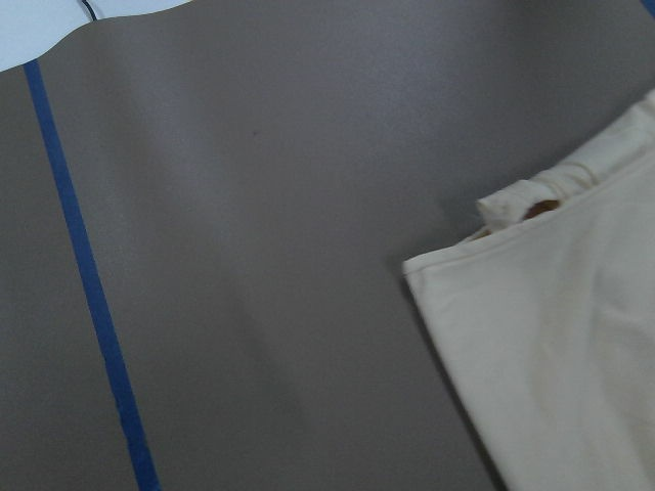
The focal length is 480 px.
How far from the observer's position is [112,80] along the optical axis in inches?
12.51

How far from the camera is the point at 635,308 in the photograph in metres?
0.259

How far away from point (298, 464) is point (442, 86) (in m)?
0.242

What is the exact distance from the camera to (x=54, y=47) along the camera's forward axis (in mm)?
328

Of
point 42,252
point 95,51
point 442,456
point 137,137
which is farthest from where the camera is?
point 95,51

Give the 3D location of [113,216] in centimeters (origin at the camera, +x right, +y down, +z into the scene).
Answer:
(-13.0, -1.9, 28.8)

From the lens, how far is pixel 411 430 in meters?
0.246

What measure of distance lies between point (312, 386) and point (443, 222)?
0.393 feet

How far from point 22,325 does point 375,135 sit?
0.235 meters

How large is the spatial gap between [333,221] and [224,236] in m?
0.065

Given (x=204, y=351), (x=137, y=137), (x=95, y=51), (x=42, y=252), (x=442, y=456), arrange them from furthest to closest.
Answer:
(x=95, y=51) > (x=137, y=137) > (x=42, y=252) > (x=204, y=351) > (x=442, y=456)

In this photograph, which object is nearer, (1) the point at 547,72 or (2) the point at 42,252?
(2) the point at 42,252

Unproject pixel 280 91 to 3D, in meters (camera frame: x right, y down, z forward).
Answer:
(-0.031, -0.102, 0.310)

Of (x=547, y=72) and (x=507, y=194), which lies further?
(x=547, y=72)

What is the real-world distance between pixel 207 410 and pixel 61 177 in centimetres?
17.2

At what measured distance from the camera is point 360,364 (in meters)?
0.257

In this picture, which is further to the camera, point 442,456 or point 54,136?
point 54,136

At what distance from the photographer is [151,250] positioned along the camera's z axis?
0.281 metres

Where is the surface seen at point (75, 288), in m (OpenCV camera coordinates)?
(-0.146, 0.024, 0.275)

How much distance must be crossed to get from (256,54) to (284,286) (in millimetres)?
161

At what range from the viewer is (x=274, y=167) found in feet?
0.966

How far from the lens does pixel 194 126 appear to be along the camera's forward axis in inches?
12.00

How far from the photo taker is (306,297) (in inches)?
10.60
